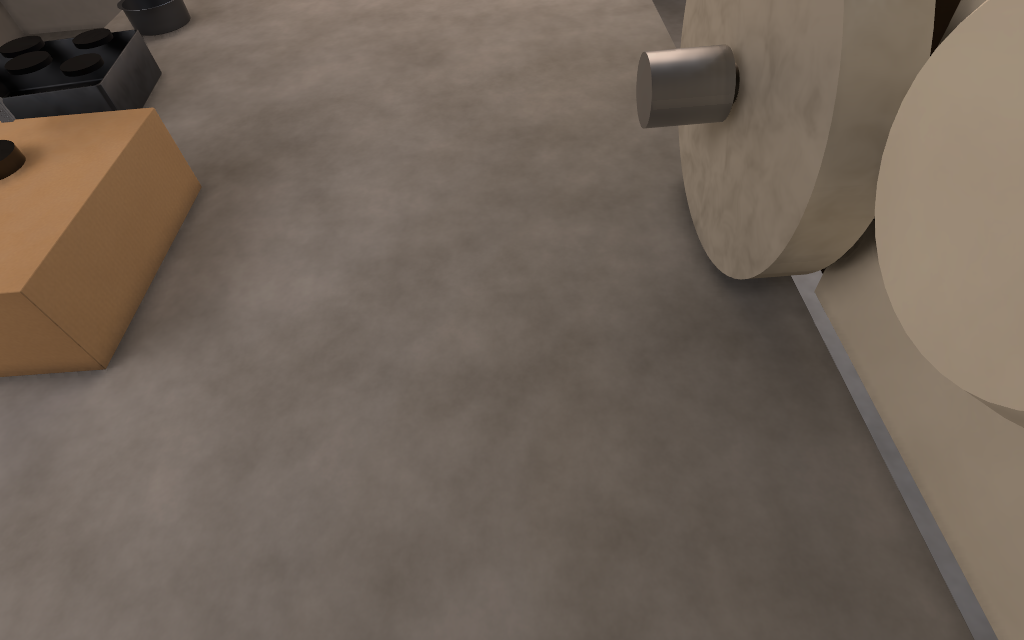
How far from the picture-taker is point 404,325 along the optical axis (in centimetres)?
98.3

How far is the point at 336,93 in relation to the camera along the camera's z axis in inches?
60.84

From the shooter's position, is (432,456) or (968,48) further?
(432,456)

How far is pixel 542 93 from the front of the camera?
4.805ft

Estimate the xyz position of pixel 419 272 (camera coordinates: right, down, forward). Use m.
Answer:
(-0.177, -0.091, 1.066)

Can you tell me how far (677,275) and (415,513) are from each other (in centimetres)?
60.8

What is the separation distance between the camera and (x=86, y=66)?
4.707 feet

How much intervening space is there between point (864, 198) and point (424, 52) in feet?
4.551

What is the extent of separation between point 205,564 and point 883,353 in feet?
3.145

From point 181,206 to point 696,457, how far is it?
1159 millimetres

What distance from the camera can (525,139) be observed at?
1.332 meters

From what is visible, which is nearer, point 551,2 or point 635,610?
point 635,610

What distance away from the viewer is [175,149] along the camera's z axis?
1210mm

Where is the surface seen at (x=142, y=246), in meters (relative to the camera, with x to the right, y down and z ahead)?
(-0.717, -0.143, 1.082)

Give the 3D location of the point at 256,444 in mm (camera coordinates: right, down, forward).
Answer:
(-390, 190, 851)

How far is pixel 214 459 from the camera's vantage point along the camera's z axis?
33.05 inches

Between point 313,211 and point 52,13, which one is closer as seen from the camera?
point 313,211

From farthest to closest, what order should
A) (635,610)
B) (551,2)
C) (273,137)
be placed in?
1. (551,2)
2. (273,137)
3. (635,610)

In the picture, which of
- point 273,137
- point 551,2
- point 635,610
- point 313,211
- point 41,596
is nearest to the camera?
point 635,610

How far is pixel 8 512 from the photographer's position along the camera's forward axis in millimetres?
808

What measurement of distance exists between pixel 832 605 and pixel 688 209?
73.2 centimetres

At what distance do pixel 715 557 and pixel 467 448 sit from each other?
360mm

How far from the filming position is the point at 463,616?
677 millimetres
